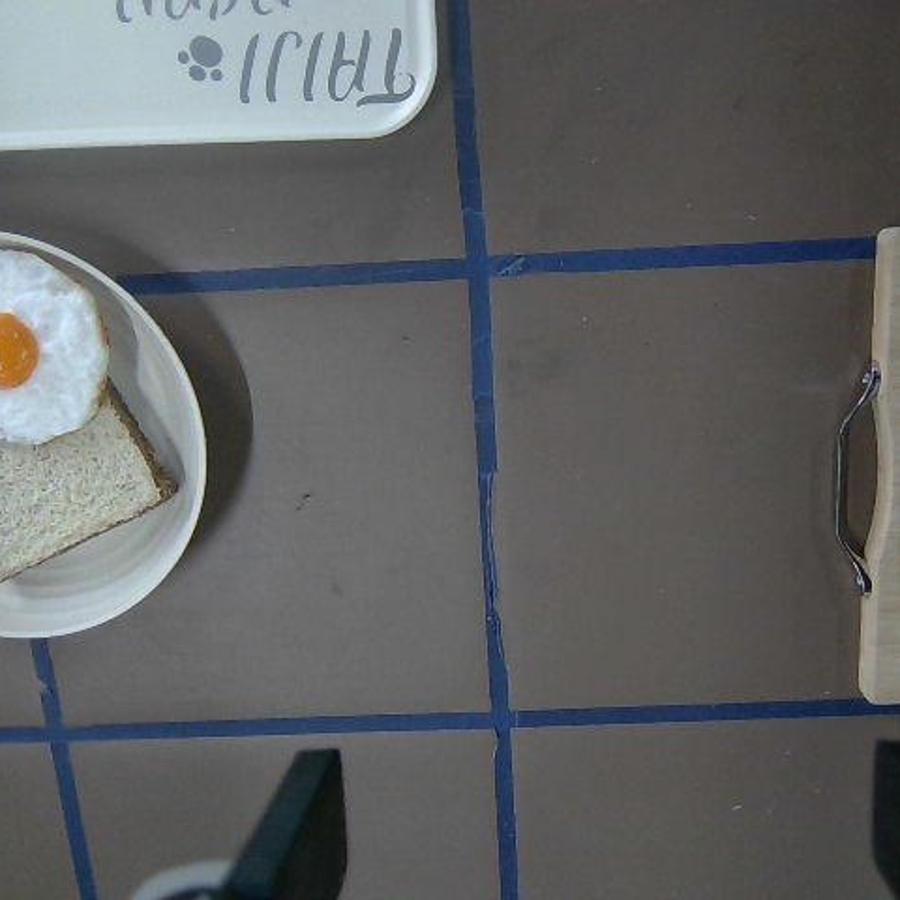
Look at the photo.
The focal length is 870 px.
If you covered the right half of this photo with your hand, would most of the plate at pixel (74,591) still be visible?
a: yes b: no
a

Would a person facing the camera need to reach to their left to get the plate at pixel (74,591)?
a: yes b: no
b

